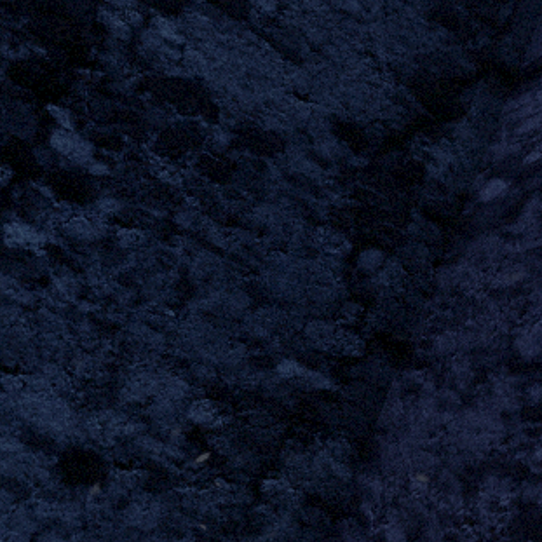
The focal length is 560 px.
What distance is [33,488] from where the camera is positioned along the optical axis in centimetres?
210

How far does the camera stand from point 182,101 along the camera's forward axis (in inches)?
96.7

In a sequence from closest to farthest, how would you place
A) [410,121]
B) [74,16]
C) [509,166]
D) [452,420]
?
[452,420], [74,16], [509,166], [410,121]

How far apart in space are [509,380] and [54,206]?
71.8 inches

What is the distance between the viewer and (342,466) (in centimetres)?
243

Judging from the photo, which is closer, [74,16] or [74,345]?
[74,345]

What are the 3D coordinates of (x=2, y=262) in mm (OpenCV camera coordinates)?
(-1033, -27, 2178)

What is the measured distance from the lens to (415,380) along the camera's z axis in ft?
7.81

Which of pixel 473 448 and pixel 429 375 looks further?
pixel 429 375

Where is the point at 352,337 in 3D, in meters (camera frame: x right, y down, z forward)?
(0.38, 0.31, 2.53)

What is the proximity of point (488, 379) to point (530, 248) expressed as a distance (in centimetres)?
54

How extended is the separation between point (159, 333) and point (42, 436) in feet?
1.94

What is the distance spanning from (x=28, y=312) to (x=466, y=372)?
5.58ft

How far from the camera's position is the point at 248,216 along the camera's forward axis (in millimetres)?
2479

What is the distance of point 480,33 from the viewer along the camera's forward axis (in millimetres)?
2945

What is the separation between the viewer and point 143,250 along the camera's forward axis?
233 centimetres

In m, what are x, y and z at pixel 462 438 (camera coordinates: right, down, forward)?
(0.68, 0.59, 1.91)

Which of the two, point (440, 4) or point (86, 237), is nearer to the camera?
point (86, 237)

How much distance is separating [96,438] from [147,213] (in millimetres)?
934

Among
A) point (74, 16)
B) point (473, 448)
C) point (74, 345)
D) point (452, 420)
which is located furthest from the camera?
point (74, 16)

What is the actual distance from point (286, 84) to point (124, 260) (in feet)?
3.59

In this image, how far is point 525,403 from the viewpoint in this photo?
1726 millimetres

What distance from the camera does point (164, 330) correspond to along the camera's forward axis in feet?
7.60
